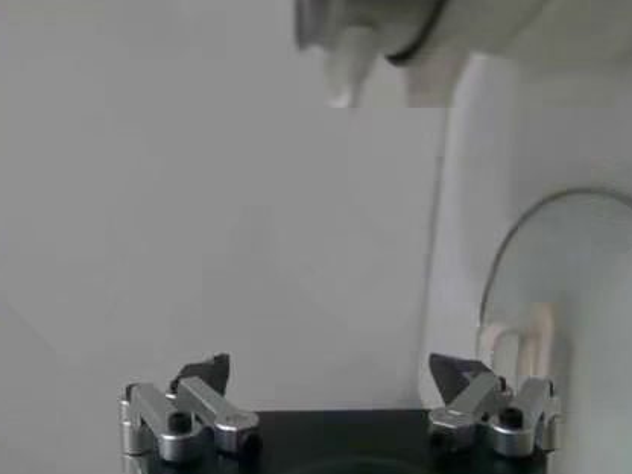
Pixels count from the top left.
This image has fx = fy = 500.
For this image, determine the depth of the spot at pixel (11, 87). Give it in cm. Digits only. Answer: 60.4
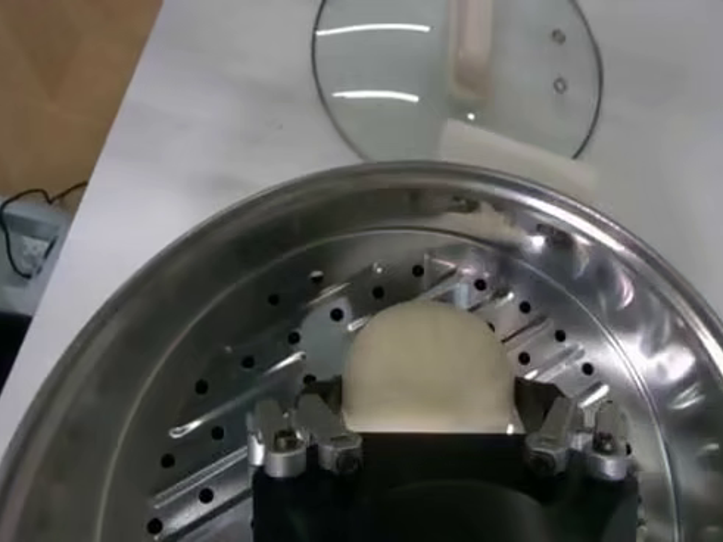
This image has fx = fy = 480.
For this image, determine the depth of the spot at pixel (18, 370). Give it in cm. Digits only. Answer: 38.5
